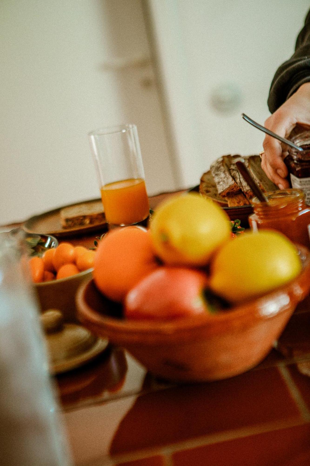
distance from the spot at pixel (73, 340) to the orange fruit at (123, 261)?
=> About 4.0 inches.
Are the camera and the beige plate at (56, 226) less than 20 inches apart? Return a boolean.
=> False
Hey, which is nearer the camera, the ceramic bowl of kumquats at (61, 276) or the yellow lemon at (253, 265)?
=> The yellow lemon.
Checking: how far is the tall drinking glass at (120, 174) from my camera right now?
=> About 39.5 inches.
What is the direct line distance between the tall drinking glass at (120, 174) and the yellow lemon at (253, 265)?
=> About 21.4 inches.
